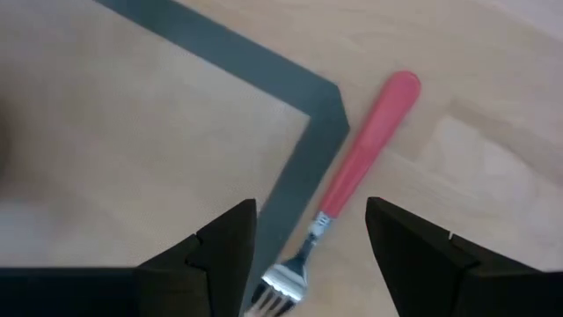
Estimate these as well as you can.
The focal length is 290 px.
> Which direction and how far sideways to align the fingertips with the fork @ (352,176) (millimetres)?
32 millimetres right
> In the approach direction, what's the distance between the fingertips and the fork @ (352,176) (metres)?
0.066 metres
